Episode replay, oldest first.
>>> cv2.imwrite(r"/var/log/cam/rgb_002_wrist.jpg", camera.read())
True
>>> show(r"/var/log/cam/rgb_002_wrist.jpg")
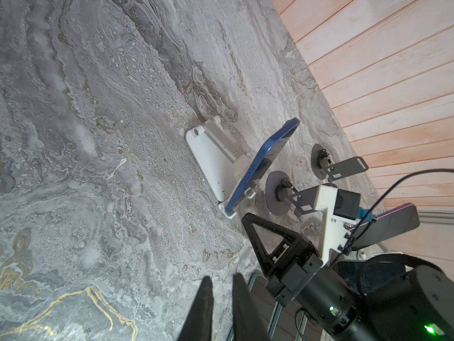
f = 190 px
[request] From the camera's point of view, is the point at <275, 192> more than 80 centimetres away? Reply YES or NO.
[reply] NO
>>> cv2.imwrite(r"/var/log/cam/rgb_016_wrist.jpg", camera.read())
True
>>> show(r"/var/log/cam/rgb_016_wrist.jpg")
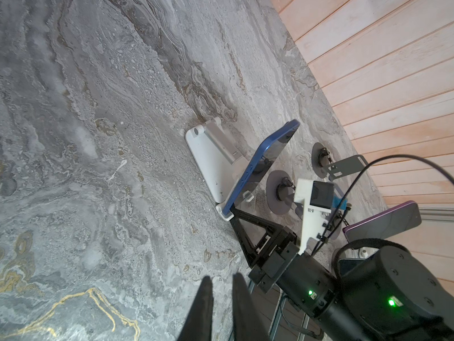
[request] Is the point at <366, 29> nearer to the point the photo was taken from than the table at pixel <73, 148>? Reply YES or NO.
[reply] NO
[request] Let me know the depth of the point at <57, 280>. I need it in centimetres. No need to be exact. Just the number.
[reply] 17
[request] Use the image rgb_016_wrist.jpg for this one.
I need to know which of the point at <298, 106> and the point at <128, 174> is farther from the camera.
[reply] point at <298, 106>
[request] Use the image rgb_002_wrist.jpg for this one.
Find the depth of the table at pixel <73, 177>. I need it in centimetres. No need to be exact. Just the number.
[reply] 19
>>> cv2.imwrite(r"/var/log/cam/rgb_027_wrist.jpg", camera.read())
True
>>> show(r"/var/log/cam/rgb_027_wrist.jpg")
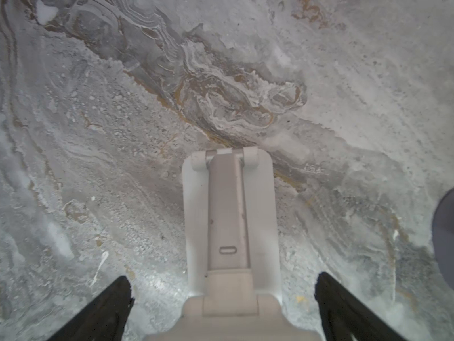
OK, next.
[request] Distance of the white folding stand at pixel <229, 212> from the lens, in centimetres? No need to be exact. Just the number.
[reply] 10
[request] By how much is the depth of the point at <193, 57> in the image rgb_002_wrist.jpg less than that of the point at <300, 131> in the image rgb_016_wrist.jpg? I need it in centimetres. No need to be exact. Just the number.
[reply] 16
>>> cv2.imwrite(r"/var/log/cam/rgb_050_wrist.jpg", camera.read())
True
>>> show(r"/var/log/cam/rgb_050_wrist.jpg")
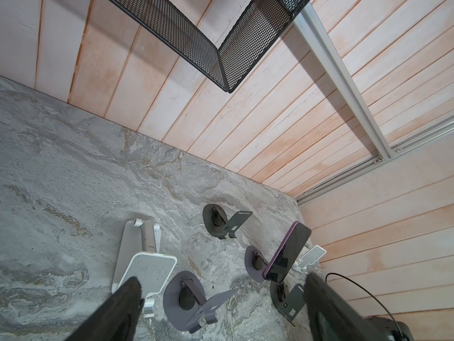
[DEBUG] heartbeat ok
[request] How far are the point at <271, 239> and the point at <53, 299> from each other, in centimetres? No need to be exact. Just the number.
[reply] 53
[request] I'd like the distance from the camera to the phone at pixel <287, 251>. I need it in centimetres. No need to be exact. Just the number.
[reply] 45
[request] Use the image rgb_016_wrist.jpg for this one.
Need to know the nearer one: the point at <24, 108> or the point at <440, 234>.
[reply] point at <24, 108>
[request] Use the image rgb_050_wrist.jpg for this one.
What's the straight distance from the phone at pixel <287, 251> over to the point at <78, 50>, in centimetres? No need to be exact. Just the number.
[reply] 55
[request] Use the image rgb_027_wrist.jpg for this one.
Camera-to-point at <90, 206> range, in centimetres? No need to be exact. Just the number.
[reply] 15
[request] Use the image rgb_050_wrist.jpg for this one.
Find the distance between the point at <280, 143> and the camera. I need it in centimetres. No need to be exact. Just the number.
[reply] 62
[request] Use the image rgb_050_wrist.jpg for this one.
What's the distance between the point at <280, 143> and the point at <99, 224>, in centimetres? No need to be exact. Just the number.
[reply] 51
